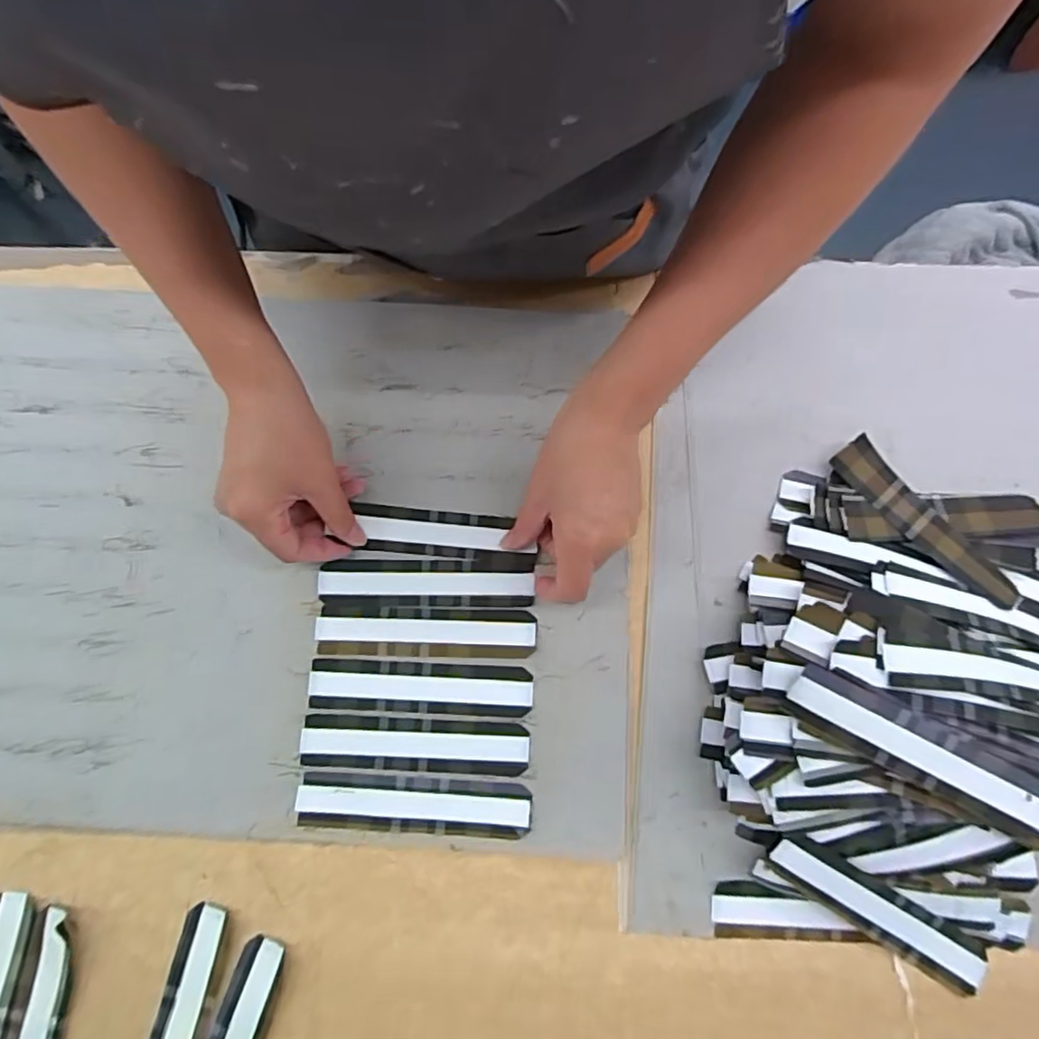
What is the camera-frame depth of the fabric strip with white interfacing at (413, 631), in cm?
41.8
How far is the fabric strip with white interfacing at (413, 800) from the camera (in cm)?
39.2
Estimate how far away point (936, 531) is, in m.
0.419
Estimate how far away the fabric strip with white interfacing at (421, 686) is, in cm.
41.1
